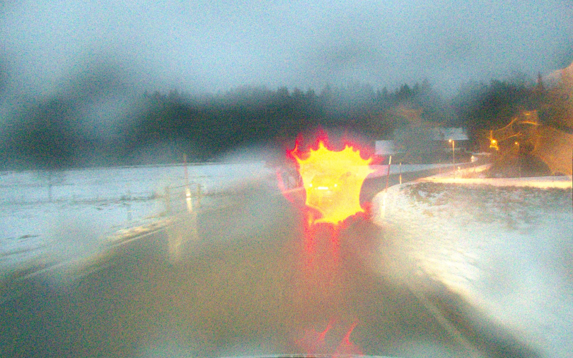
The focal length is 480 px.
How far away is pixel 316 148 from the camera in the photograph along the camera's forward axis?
221 feet

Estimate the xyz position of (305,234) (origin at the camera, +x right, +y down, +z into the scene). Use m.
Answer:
(0.38, 1.50, 13.03)

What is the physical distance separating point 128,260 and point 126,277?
1.44 metres

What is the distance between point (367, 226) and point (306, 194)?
9.66m

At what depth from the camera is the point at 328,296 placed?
247 inches

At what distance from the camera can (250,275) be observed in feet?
24.7

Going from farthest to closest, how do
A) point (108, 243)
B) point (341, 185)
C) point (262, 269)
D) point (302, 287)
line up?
1. point (341, 185)
2. point (108, 243)
3. point (262, 269)
4. point (302, 287)

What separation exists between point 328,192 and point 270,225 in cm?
917

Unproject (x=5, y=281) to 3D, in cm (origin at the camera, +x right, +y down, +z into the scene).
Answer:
(-410, 145, 691)

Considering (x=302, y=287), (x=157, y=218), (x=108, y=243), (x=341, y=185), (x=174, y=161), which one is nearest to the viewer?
(x=302, y=287)

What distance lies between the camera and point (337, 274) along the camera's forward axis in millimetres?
7715

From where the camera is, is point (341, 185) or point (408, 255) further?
point (341, 185)

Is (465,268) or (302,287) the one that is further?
(465,268)

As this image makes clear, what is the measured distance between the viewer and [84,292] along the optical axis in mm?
6307

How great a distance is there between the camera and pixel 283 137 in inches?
2665

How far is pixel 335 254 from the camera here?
9.52 m

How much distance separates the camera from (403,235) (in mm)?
12592

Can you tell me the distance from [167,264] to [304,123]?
198 ft

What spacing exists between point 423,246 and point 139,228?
24.8 ft

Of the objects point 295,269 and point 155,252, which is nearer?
point 295,269

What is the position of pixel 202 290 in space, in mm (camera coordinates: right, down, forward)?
(-1225, 1501, 6658)

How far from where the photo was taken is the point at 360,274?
7.84 meters

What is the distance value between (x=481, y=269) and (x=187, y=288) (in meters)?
4.98
